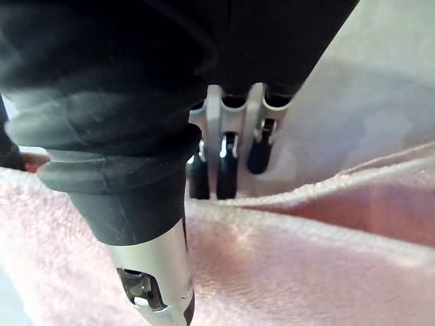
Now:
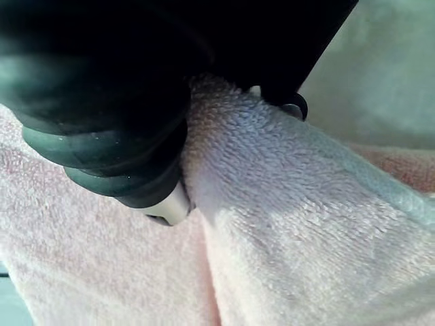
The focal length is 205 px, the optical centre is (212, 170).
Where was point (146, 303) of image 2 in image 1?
out of view
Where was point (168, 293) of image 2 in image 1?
out of view
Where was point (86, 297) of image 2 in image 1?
out of view
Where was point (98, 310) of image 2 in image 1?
out of view
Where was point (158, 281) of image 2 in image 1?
out of view
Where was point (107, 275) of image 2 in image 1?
out of view
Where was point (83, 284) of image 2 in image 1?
out of view
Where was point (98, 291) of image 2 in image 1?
out of view
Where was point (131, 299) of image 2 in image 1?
out of view
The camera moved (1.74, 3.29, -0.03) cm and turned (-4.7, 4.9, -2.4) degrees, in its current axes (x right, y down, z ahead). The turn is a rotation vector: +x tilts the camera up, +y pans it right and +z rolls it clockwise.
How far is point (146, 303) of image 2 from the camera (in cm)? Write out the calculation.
Same point in image 1: out of view, so can't triangulate
Estimated depth ≈ 11.6 cm
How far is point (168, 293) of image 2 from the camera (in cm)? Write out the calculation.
Same point in image 1: out of view, so can't triangulate
Estimated depth ≈ 11.6 cm
